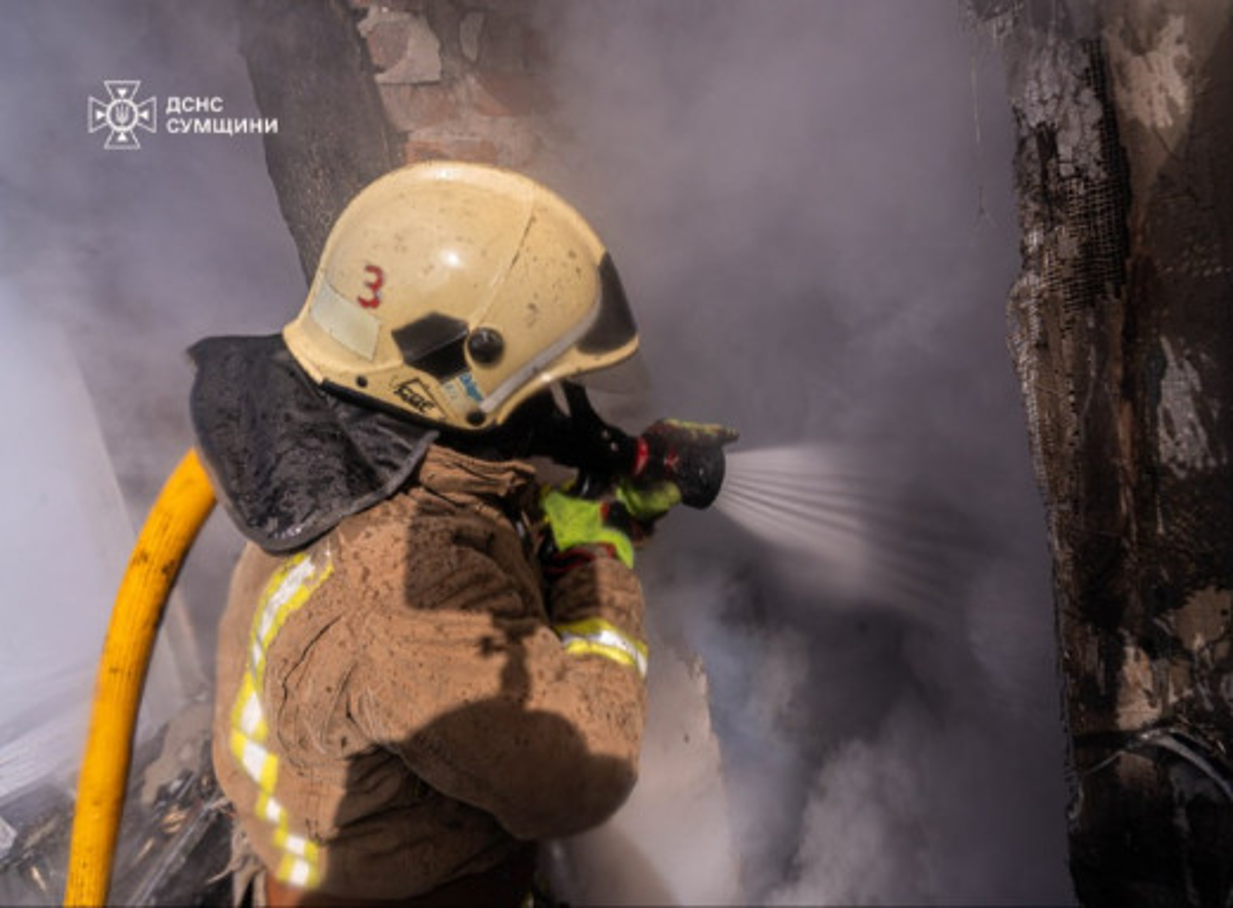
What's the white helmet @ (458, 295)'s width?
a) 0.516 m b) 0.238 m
b
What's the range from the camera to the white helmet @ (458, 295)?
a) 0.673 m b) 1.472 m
a
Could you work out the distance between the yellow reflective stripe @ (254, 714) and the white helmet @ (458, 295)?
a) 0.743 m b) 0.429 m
b
